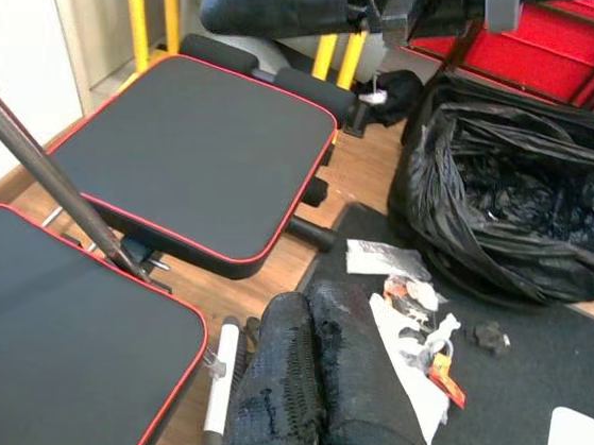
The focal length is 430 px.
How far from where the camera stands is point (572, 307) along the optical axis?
3.639ft

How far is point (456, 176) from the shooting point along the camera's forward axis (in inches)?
36.61

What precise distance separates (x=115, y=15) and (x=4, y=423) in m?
1.225

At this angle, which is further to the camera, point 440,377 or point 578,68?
point 578,68

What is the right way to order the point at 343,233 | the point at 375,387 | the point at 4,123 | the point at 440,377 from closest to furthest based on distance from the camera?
the point at 375,387, the point at 4,123, the point at 440,377, the point at 343,233

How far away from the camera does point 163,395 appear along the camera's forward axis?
0.335m

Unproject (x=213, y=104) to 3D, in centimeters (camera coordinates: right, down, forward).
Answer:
(-10.9, -15.3, 55.7)

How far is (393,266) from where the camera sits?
3.373 feet

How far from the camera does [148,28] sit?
128.4 cm

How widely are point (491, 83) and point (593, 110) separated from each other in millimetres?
283

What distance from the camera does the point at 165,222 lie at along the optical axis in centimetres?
42.7

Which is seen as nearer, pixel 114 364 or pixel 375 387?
pixel 375 387

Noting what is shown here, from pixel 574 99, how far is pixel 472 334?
2.593 feet

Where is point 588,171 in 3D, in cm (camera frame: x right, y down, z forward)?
(69.5, -12.1, 104.4)

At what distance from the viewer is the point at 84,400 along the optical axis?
323 mm

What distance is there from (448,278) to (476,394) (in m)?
0.273

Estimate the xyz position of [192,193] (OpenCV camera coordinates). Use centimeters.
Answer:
(-11.2, -3.1, 45.8)

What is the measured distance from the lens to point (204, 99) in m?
0.561

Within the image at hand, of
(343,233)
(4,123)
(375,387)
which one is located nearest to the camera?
(375,387)

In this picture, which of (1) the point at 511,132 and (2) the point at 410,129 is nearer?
(1) the point at 511,132

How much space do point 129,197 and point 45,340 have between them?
15.9 cm

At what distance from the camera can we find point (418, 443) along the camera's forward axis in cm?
6.1

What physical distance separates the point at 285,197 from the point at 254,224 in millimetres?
55
